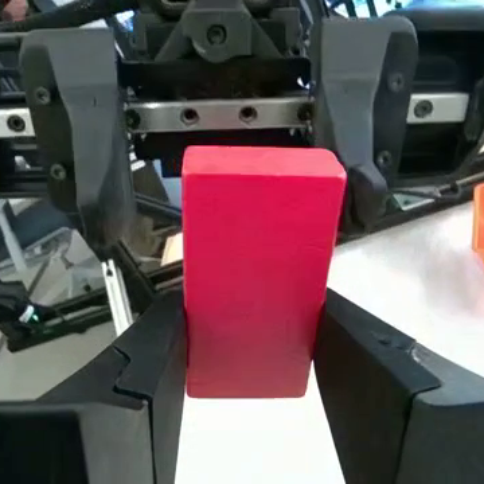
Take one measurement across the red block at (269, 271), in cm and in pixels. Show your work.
Actual size ≈ 3.0 cm
Edge pixels: (183, 271), (328, 271)
Size in pixels = 328 - 183 = 145 px
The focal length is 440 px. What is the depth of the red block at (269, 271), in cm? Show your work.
Depth = focal length · actual size / size in pixels = 440 · 3.0 / 145 = 9.1 cm
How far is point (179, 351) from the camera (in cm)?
8.3
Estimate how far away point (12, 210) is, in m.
2.26
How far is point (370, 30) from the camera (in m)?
0.12
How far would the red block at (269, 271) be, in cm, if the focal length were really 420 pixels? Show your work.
Depth = focal length · actual size / size in pixels = 420 · 3.0 / 145 = 8.7 cm
